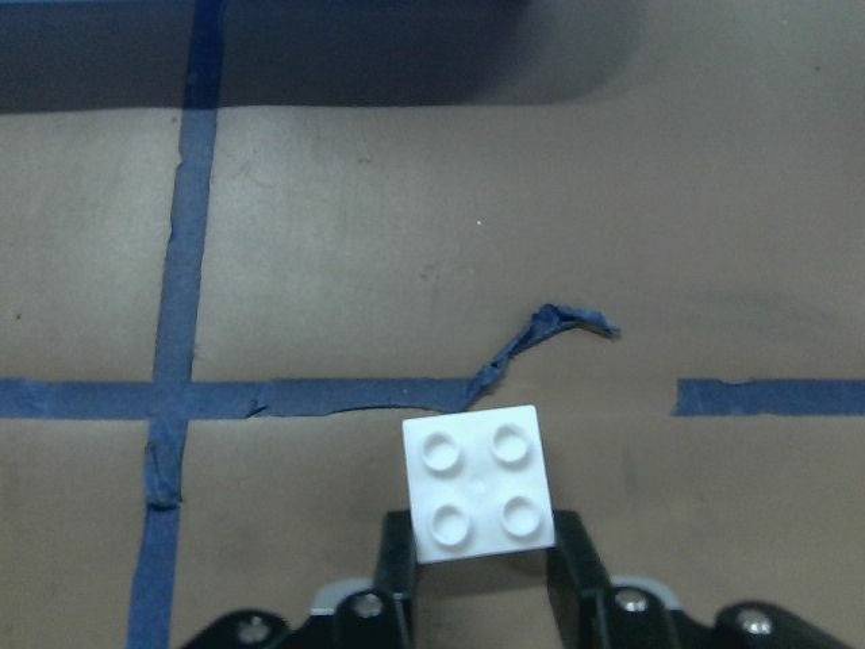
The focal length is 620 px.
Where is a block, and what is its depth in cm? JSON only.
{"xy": [479, 492], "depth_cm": 14.5}
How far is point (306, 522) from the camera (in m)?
0.159
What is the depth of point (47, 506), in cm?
15.7
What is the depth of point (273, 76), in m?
0.191
